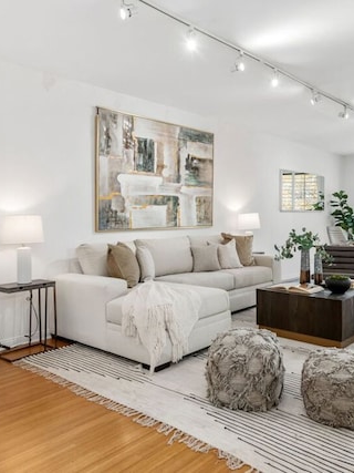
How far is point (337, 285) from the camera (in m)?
3.852
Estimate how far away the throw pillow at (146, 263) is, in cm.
435.0
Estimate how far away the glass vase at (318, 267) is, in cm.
416.8
